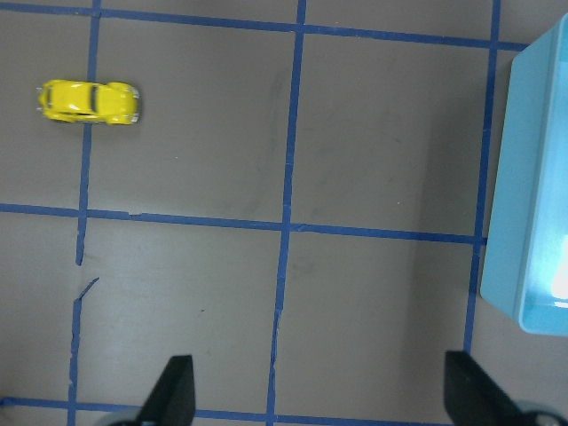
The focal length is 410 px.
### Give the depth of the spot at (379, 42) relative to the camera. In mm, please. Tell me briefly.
Approximately 497 mm.

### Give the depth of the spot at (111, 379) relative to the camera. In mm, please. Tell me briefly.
Approximately 510 mm.

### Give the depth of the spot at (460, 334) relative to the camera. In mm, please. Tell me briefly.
Approximately 516 mm.

